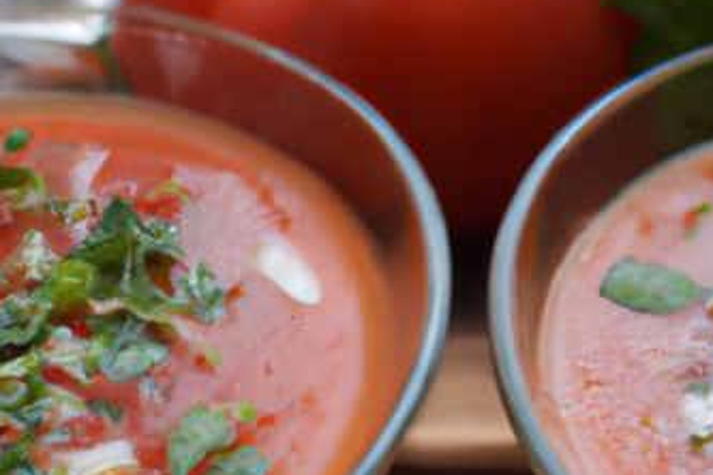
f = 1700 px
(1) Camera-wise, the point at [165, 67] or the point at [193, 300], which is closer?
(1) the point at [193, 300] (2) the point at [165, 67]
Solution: 1
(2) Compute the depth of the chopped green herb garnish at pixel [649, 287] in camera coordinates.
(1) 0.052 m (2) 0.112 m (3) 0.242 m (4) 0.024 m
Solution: 3
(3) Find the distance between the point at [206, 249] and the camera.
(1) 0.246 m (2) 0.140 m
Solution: 1
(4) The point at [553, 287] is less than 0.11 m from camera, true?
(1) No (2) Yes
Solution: 1
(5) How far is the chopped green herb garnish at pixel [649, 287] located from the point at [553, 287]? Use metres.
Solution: 0.015 m
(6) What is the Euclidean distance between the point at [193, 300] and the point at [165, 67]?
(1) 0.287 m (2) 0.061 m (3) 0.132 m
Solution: 2
